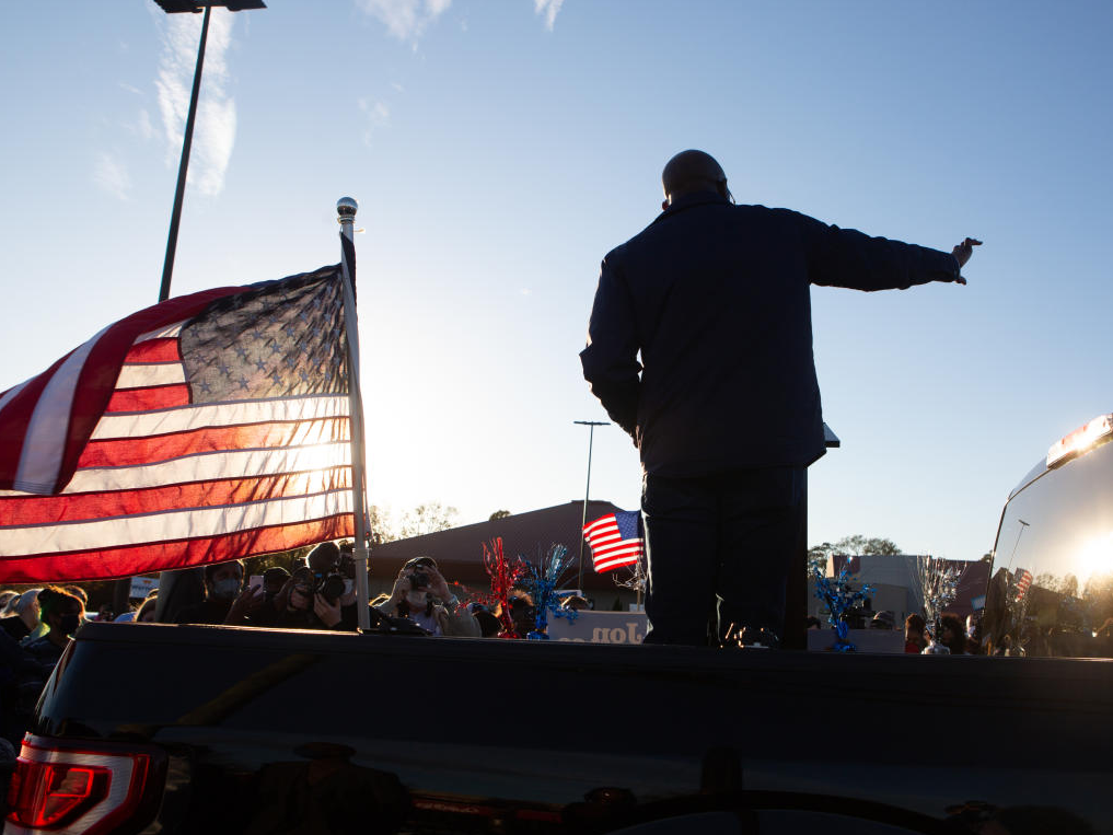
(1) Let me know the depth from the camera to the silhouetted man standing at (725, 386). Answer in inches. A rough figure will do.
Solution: 160 in.
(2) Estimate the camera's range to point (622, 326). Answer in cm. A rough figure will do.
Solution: 433 cm.
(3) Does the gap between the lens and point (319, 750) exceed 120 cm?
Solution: Yes.
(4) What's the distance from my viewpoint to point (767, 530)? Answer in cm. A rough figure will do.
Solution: 400 cm.
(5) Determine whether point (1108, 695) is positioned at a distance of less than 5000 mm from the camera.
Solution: Yes.
